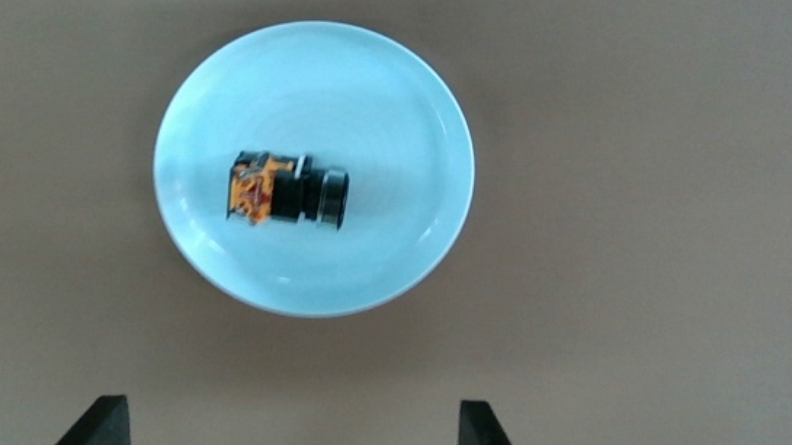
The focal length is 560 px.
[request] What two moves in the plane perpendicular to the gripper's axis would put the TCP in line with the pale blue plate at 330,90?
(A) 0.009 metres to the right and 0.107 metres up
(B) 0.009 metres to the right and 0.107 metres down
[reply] A
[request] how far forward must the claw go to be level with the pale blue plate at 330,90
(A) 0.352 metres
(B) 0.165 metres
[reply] B
